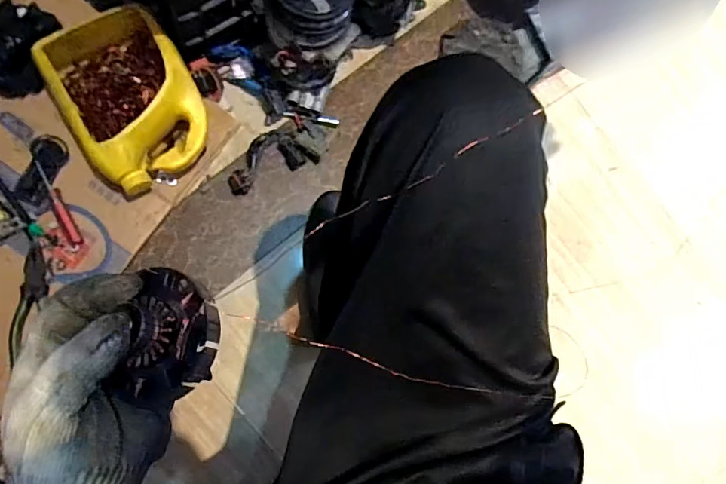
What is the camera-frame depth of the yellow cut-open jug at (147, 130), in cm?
72.3
